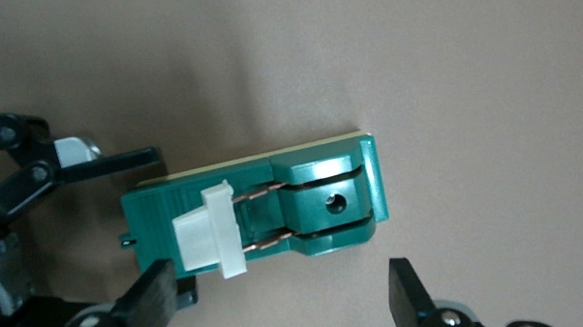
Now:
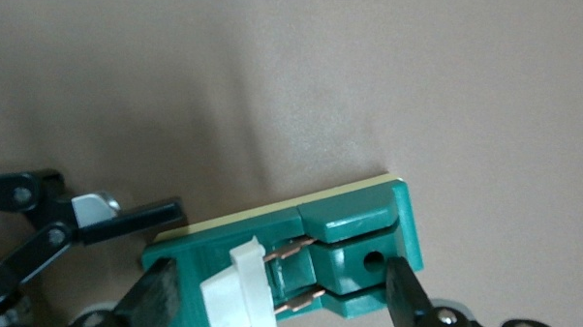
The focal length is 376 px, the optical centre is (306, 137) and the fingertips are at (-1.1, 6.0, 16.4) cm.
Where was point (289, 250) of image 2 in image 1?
[257, 192]
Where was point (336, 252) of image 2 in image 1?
[300, 194]
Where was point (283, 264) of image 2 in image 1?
[252, 207]
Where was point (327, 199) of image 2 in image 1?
[298, 151]
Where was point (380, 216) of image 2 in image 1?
[342, 161]
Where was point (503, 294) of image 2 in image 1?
[469, 249]
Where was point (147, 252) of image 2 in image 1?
[126, 194]
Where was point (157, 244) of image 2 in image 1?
[136, 188]
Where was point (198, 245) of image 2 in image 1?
[173, 188]
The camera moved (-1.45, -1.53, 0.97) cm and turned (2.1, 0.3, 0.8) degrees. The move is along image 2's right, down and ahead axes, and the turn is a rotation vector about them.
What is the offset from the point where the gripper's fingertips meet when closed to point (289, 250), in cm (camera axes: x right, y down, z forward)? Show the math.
Same point in image 1: (257, 192)
Lens distortion: small
Corrected for the turn = (257, 192) rotated by (-2.1, -0.3, -0.8) degrees = (256, 207)
Parallax in y = 207 - 250 = -43 px
Pixels from centre = 207 - 137 = 70 px
Depth = (focal length * move down - pixels from centre * move ahead) / parallax = (376 * (-1.53) - 70 * 0.97) / (-43) = (-575.28 - 67.9) / (-43) = -643.18 / (-43) = 15.0 cm
Right of the camera = (x - centre x) * depth / focal length = (289 - 306) * 15.0 / 376 = -0.7 cm
Down from the camera = (y - centre y) * depth / focal length = (250 - 137) * 15.0 / 376 = 4.5 cm
Offset = (right, down, depth) - fingertips = (-0.7, 4.5, 15.0) - (-1.1, 6.0, 16.4) = (0.4, -1.5, -1.4) cm
Between the fingers? maybe
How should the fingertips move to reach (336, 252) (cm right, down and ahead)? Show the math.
Same point in image 1: (300, 194)
Lens distortion: small
Corrected for the turn = (300, 194) rotated by (-2.1, -0.3, -0.8) degrees = (299, 208)
Parallax in y = 208 - 252 = -44 px
Pixels from centre = 208 - 137 = 71 px
Depth = (focal length * move down - pixels from centre * move ahead) / parallax = (376 * (-1.53) - 71 * 0.97) / (-44) = (-575.28 - 68.87) / (-44) = -644.15 / (-44) = 14.6 cm
Right of the camera = (x - centre x) * depth / focal length = (336 - 306) * 14.6 / 376 = 1.2 cm
Down from the camera = (y - centre y) * depth / focal length = (252 - 137) * 14.6 / 376 = 4.5 cm
Offset = (right, down, depth) - fingertips = (1.2, 4.5, 14.6) - (-1.1, 6.0, 16.4) = (2.3, -1.5, -1.8) cm
Between the fingers? maybe
